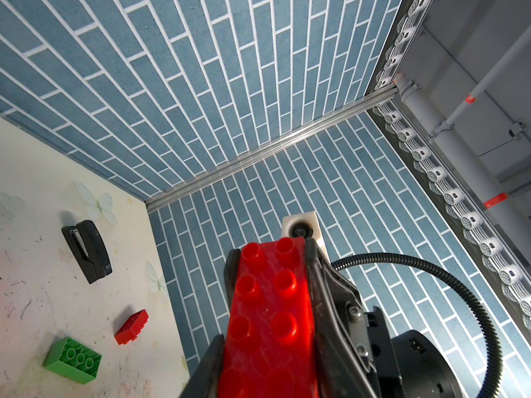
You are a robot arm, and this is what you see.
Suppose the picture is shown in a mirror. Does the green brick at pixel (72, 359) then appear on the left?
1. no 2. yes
1.
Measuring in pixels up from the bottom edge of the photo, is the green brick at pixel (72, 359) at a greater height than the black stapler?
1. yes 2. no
2.
